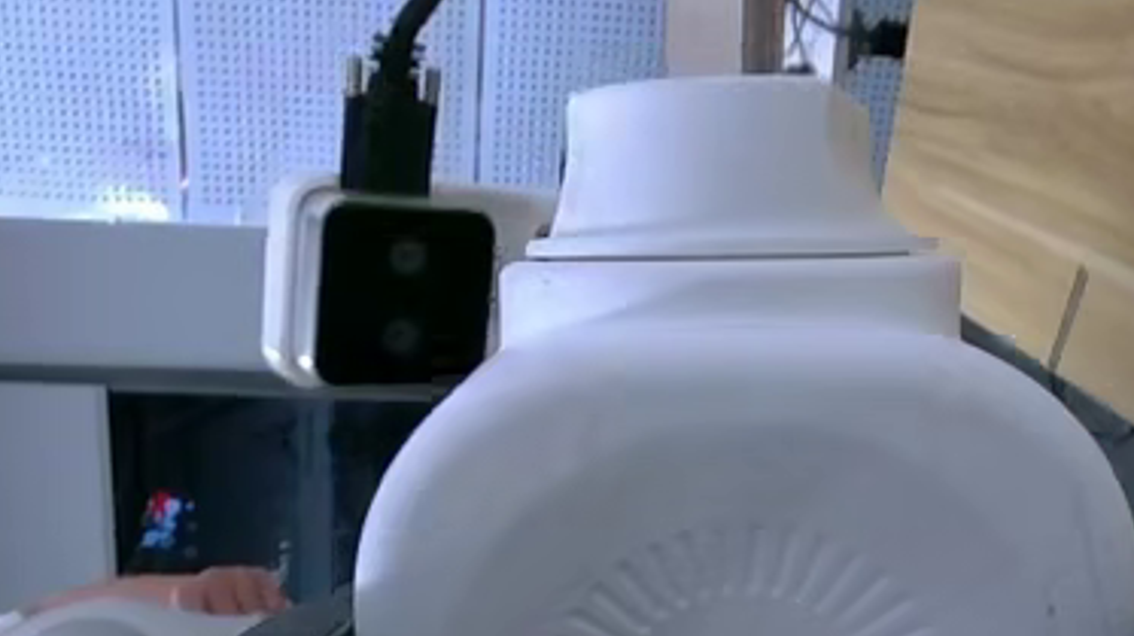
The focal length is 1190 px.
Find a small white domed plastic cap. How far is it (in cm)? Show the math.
Pixel: (731, 162)
Opposite edges: (725, 77), (728, 253)
Span in the image = sqrt((728 - 725)^2 + (253 - 77)^2) = 176 px
True span ≈ 1.3 cm
Distance from the camera = focal length * true span / span in the image = 1190 * 1.3 / 176 = 8.8 cm
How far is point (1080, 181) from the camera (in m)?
0.497
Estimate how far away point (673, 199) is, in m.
0.088
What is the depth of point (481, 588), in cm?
8.3
